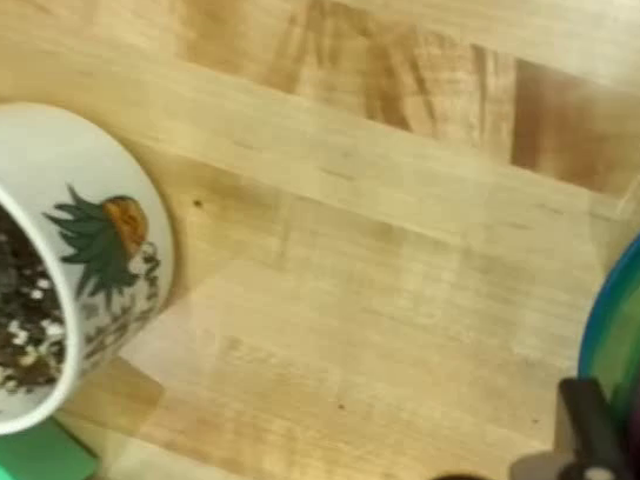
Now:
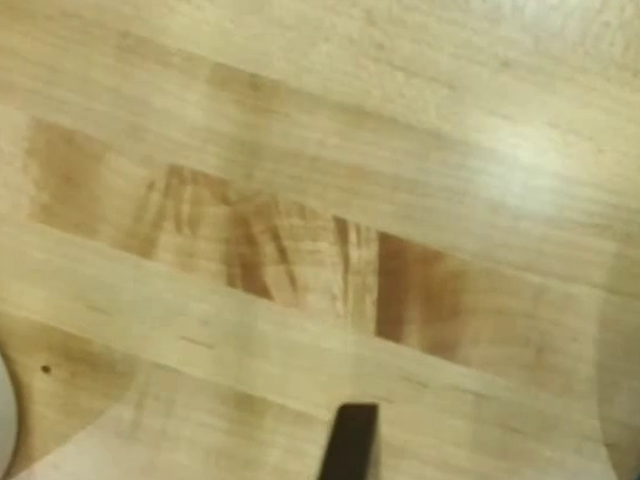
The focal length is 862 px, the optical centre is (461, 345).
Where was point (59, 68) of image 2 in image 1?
out of view
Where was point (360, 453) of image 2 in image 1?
on the gripper
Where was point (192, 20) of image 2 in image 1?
out of view
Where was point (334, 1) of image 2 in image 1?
out of view
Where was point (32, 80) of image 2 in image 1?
out of view
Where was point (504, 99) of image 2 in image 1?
out of view
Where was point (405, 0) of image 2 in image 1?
out of view
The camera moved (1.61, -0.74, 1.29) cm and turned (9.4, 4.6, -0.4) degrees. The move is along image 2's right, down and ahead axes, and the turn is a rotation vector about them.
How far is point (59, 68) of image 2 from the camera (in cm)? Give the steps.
Same point in image 1: out of view, so can't triangulate
Estimated depth ≈ 20.8 cm
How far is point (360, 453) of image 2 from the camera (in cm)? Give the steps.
Same point in image 1: it moves with the camera, so can't triangulate
Estimated depth ≈ 13.4 cm
